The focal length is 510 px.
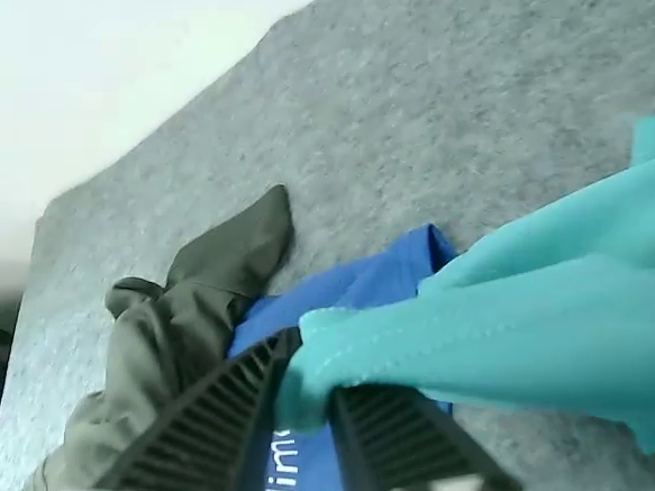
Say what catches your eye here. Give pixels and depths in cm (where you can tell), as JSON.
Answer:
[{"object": "blue shirt", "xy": [346, 293], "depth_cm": 26.3}, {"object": "teal shirt", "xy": [515, 323]}]

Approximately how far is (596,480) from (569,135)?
0.155 m

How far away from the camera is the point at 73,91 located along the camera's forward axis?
0.484 metres

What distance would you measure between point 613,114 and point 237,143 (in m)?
0.277

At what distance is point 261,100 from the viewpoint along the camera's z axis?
426 mm

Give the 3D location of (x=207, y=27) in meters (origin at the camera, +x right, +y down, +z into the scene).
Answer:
(-0.107, -0.193, 0.457)

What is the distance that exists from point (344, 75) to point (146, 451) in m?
0.331

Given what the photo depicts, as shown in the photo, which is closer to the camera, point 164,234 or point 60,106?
point 164,234

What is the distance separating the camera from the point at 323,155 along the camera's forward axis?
0.349m

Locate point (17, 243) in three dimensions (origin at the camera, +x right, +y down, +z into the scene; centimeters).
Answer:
(-37.8, -0.3, 62.6)

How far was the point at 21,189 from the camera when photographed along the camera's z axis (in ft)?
1.850

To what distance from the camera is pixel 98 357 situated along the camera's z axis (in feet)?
1.332

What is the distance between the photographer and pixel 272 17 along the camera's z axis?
0.460 m

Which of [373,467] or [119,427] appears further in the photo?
[119,427]

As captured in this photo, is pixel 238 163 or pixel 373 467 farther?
pixel 238 163

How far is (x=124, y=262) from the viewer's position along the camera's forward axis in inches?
17.48

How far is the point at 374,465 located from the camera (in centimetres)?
8.5

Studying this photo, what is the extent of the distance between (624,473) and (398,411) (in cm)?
13.0
